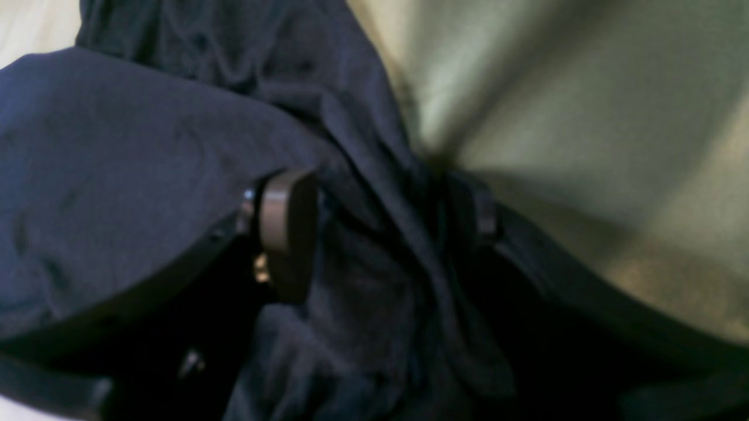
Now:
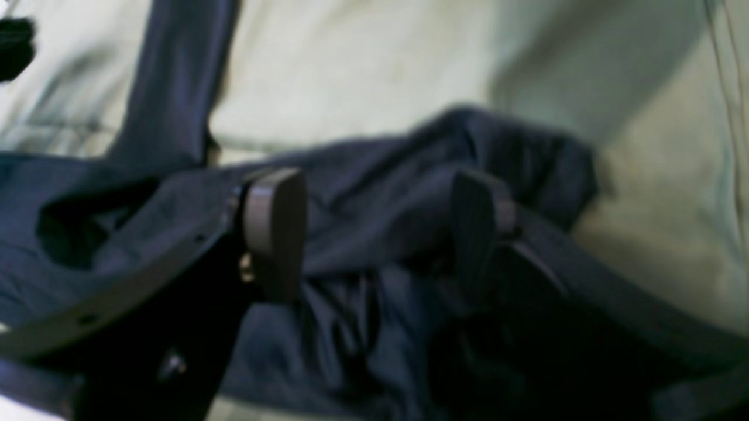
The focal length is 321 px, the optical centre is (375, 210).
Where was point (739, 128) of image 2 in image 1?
out of view
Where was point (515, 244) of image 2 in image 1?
on the gripper
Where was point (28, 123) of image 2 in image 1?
out of view
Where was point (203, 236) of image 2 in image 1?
on the gripper
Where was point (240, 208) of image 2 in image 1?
on the gripper
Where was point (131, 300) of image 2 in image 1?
on the gripper
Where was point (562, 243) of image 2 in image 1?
on the gripper
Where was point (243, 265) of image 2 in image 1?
on the gripper
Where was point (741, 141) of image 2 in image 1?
out of view
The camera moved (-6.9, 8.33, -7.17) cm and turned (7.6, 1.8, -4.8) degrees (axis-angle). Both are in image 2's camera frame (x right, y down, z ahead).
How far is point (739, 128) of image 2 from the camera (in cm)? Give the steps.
In image 1: out of view, so can't triangulate
Depth ≈ 16.5 cm
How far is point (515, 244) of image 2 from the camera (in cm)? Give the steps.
In image 1: it moves with the camera, so can't triangulate
Depth ≈ 7.6 cm
